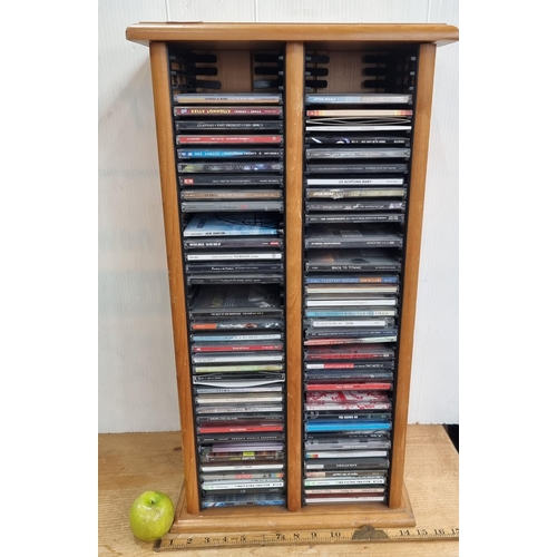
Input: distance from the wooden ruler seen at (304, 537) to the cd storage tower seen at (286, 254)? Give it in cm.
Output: Roughly 41.0 centimetres.
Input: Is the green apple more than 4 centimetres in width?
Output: Yep.
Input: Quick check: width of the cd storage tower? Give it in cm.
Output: Roughly 33.2 centimetres.
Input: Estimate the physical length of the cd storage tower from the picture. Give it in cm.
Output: Roughly 67.6 centimetres.
